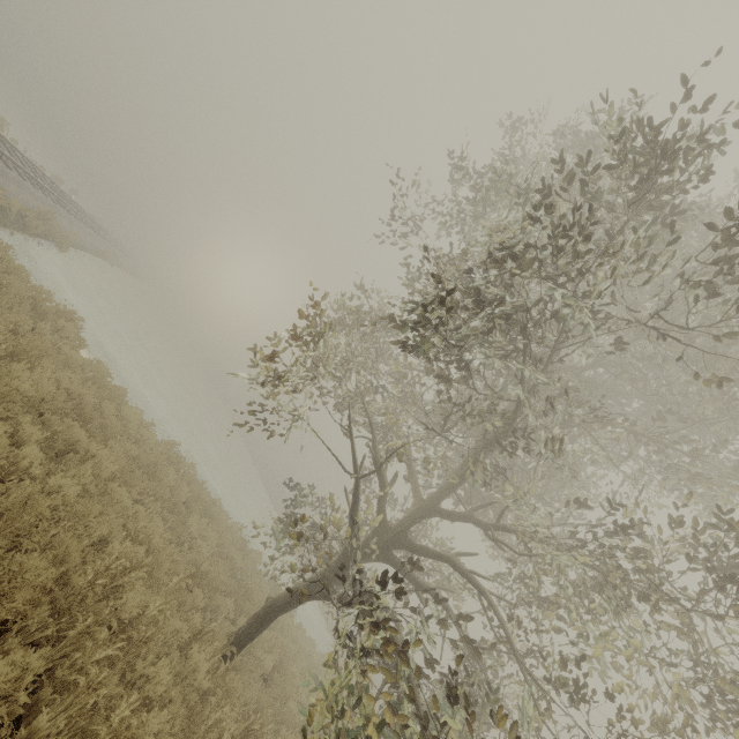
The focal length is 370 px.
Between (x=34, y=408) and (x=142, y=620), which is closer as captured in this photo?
(x=142, y=620)

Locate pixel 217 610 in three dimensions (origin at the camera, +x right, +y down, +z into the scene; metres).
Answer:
(-3.43, 5.44, 8.35)

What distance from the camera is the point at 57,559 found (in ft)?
14.8

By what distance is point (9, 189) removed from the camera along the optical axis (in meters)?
12.9

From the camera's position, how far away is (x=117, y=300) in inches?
1085

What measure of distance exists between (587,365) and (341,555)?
8.02m

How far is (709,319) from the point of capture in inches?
312

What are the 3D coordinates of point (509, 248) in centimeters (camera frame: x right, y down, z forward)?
(172, -148, 454)

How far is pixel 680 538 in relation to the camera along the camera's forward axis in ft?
21.6

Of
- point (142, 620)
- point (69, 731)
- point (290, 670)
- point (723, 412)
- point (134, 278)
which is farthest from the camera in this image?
point (134, 278)

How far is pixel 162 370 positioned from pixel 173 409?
7.57 metres

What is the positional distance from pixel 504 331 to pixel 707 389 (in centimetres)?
591

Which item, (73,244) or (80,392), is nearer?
(80,392)

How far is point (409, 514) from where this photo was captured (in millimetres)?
8523

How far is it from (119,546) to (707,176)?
959 centimetres

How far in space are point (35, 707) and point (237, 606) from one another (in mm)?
6586

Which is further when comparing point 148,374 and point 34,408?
point 148,374

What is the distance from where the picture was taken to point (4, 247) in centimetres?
907

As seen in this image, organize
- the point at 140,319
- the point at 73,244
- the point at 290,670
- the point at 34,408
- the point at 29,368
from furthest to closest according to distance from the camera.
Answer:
the point at 140,319 > the point at 73,244 > the point at 290,670 > the point at 29,368 > the point at 34,408

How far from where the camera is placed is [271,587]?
13.5m

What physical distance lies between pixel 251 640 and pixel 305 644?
23.9 feet

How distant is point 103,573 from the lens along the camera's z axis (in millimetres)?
4711
